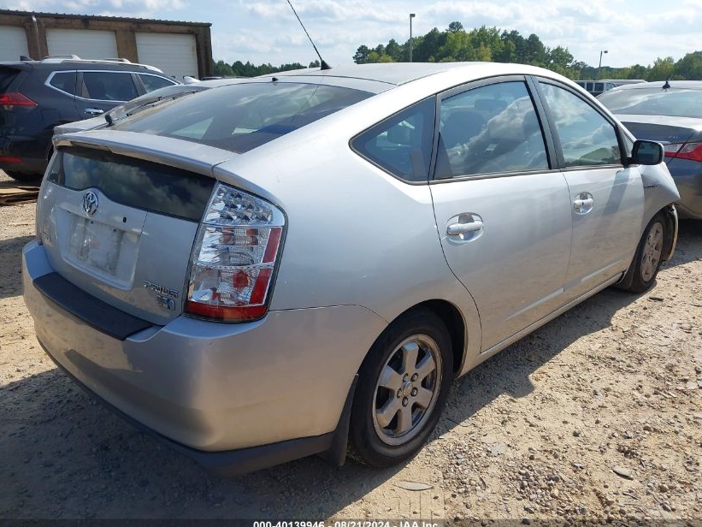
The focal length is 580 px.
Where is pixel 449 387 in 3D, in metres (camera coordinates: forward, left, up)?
(2.71, -0.46, -0.59)

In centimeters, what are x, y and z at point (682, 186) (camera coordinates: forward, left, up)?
(572, -330, 76)

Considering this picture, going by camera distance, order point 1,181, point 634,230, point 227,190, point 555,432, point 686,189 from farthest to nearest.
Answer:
1. point 1,181
2. point 686,189
3. point 634,230
4. point 555,432
5. point 227,190

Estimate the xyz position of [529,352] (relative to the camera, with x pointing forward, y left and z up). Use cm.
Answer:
(366, -114, -56)

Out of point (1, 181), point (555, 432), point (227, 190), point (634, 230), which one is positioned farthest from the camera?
point (1, 181)

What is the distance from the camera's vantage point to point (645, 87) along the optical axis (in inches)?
287

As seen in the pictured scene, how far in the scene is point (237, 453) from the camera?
1976 mm

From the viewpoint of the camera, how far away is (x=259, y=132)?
226 centimetres

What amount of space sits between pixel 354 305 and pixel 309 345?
212mm

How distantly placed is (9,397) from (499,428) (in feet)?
8.34

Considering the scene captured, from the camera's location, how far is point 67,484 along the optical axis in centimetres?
242

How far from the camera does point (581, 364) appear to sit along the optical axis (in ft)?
11.5

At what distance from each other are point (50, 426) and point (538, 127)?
2965 millimetres

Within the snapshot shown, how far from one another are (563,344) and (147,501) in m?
2.68

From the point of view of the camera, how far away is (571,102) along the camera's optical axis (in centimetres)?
354

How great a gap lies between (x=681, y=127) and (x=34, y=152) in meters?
7.42

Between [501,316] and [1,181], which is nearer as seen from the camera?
[501,316]

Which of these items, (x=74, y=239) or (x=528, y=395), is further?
(x=528, y=395)

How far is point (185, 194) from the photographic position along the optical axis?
77.3 inches

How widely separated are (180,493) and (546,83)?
9.51 ft

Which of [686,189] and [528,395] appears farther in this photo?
[686,189]

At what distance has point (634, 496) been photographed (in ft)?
7.89

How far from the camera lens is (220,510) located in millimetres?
2313
